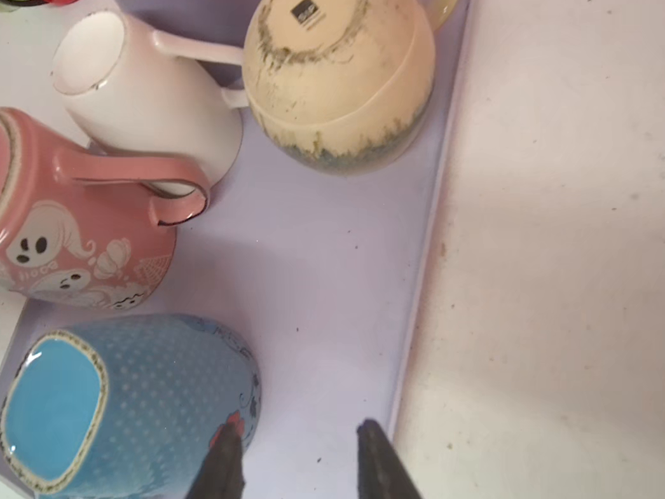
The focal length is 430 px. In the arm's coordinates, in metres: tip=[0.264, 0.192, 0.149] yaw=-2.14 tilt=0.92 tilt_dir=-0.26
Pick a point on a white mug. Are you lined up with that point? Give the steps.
White mug: at (145, 100)
Going straight down, the gripper lands at: (387, 415)
Error right in the image ≈ -0.104 m
Error up in the image ≈ 0.145 m
Image right, in the arm's axes = (cos(yaw), sin(yaw)) = (cos(-2.14), sin(-2.14)) = (-0.539, -0.842)
Image up, in the arm's axes = (-sin(yaw), cos(yaw)) = (0.842, -0.539)
Move = error right × image right + error up × image up = -0.104 × (-0.539, -0.842) + 0.145 × (0.842, -0.539) = (0.178, 0.009) m
Goal = tip + move = (0.264, 0.192) + (0.178, 0.009) = (0.442, 0.201) m
Distance to move = √(0.178² + 0.009²) = 0.178 m
Lined up (within 0.02 m)? 0.178 ≥ 0.02, so no
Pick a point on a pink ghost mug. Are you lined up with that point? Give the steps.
Pink ghost mug: at (34, 217)
Going straight down, the gripper lands at: (387, 415)
Error right in the image ≈ -0.140 m
Error up in the image ≈ 0.081 m
Image right, in the arm's axes = (cos(yaw), sin(yaw)) = (cos(-2.14), sin(-2.14)) = (-0.539, -0.842)
Image up, in the arm's axes = (-sin(yaw), cos(yaw)) = (0.842, -0.539)
Move = error right × image right + error up × image up = -0.140 × (-0.539, -0.842) + 0.081 × (0.842, -0.539) = (0.144, 0.074) m
Goal = tip + move = (0.264, 0.192) + (0.144, 0.074) = (0.408, 0.266) m
Distance to move = √(0.144² + 0.074²) = 0.162 m
Lined up (within 0.02 m)? 0.162 ≥ 0.02, so no
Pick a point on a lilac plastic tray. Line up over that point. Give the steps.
Lilac plastic tray: at (301, 259)
Going straight down, the gripper lands at: (387, 415)
Error right in the image ≈ -0.045 m
Error up in the image ≈ 0.078 m
Image right, in the arm's axes = (cos(yaw), sin(yaw)) = (cos(-2.14), sin(-2.14)) = (-0.539, -0.842)
Image up, in the arm's axes = (-sin(yaw), cos(yaw)) = (0.842, -0.539)
Move = error right × image right + error up × image up = -0.045 × (-0.539, -0.842) + 0.078 × (0.842, -0.539) = (0.090, -0.004) m
Goal = tip + move = (0.264, 0.192) + (0.090, -0.004) = (0.354, 0.188) m
Distance to move = √(0.090² + (-0.004)²) = 0.090 m
Lined up before moving (within 0.02 m)? 0.090 ≥ 0.02, so no
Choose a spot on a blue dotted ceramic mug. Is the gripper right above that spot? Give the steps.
Blue dotted ceramic mug: at (128, 389)
Going straight down, the gripper lands at: (387, 415)
Error right in the image ≈ -0.084 m
Error up in the image ≈ 0.011 m
Image right, in the arm's axes = (cos(yaw), sin(yaw)) = (cos(-2.14), sin(-2.14)) = (-0.539, -0.842)
Image up, in the arm's axes = (-sin(yaw), cos(yaw)) = (0.842, -0.539)
Move = error right × image right + error up × image up = -0.084 × (-0.539, -0.842) + 0.011 × (0.842, -0.539) = (0.055, 0.065) m
Goal = tip + move = (0.264, 0.192) + (0.055, 0.065) = (0.319, 0.257) m
Distance to move = √(0.055² + 0.065²) = 0.085 m
Lined up (within 0.02 m)? 0.085 ≥ 0.02, so no
